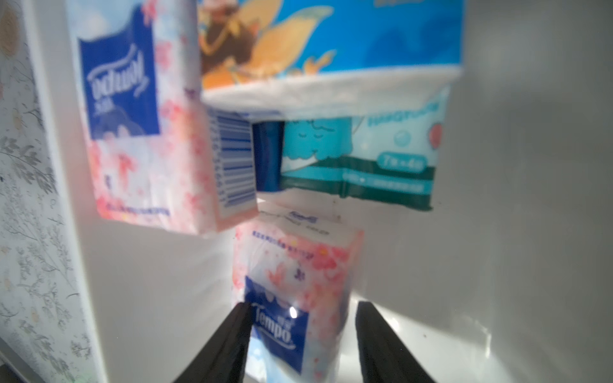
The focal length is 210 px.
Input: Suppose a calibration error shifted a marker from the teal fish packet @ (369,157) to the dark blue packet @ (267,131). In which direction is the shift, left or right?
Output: Left
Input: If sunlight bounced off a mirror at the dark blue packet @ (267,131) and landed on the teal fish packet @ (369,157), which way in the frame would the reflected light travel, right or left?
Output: Right
